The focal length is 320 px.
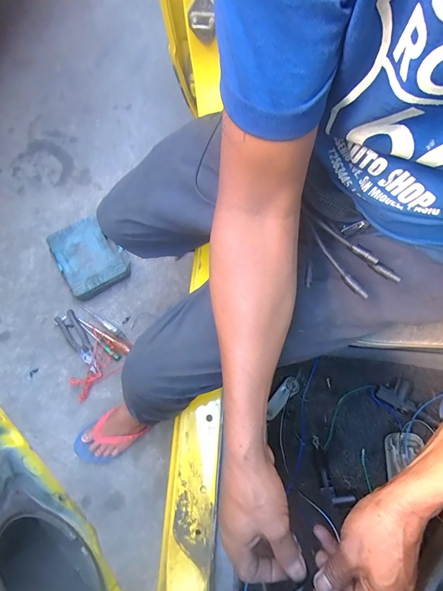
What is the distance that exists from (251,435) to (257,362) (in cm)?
7.0

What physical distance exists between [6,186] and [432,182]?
4.229 feet

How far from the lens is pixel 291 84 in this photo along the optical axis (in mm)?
205

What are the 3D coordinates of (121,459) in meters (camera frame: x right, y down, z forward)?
(-0.255, 0.419, 0.813)

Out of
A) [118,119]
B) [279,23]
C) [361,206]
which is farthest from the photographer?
[118,119]

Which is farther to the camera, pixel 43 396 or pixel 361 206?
pixel 43 396

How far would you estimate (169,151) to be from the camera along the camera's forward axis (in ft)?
1.647

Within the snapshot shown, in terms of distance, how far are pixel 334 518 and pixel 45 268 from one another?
0.978m

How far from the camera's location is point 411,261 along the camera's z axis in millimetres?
354

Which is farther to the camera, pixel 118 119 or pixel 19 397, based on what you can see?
pixel 118 119

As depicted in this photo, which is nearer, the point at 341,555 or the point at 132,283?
the point at 341,555

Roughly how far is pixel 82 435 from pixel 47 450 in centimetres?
11.5

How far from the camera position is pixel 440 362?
64.6 cm

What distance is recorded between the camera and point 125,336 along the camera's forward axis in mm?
916

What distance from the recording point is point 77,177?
1.121 metres

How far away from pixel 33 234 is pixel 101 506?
81.5 cm

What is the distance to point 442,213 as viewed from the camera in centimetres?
28.7

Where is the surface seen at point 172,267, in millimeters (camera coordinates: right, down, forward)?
(-152, -89, 996)

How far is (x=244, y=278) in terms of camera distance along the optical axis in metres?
0.286

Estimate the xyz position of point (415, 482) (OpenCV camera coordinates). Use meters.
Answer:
(0.184, 0.177, 0.302)

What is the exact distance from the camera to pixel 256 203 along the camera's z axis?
0.279 metres

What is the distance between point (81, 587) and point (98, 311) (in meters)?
0.635

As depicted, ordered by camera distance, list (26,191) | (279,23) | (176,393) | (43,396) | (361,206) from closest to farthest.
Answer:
(279,23), (361,206), (176,393), (43,396), (26,191)
